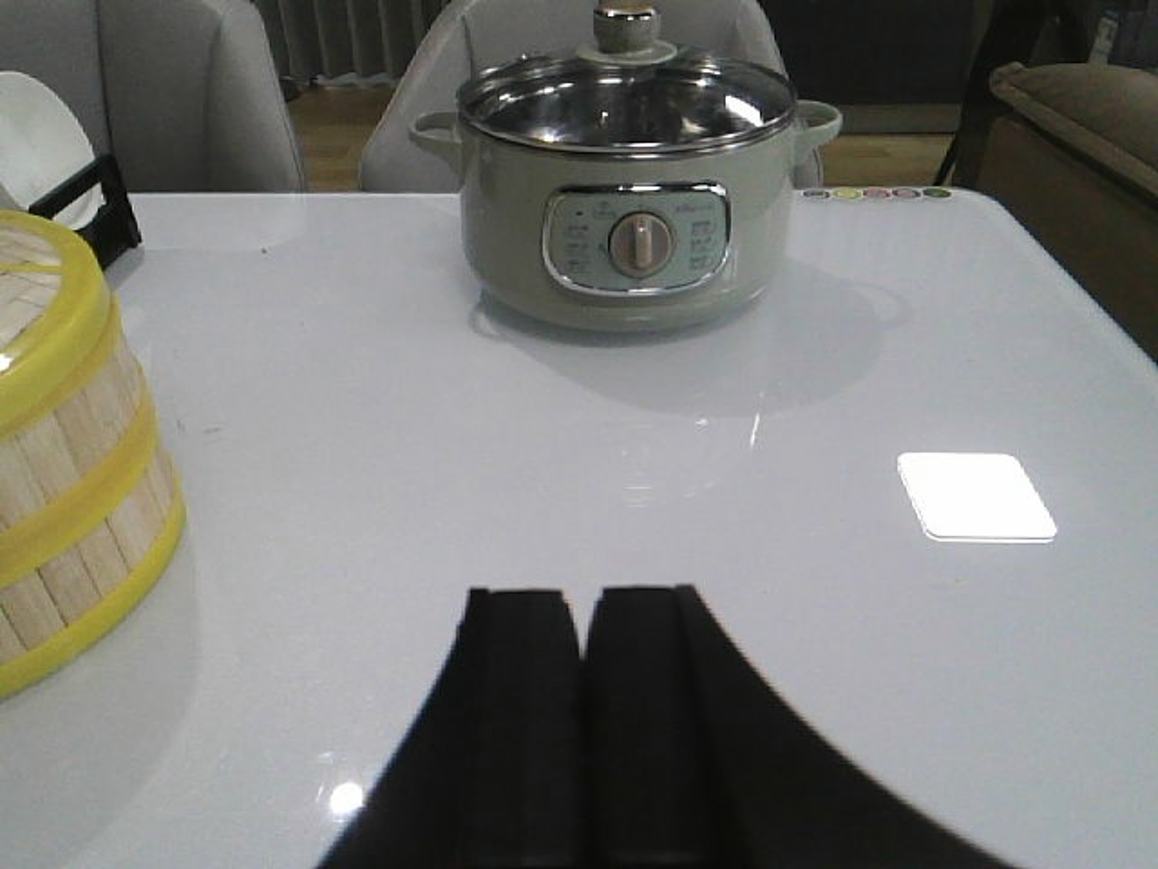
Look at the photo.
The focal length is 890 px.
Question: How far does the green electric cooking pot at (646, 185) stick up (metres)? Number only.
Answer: 0.167

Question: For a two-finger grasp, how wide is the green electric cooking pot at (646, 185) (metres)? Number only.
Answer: 0.273

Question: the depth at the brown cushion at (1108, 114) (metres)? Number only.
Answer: 1.328

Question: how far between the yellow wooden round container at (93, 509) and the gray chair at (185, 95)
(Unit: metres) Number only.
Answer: 0.705

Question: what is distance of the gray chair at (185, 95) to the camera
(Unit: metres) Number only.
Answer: 0.955

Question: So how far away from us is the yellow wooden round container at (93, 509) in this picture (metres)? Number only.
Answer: 0.396

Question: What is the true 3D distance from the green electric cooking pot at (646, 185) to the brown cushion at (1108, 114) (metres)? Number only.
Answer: 1.120

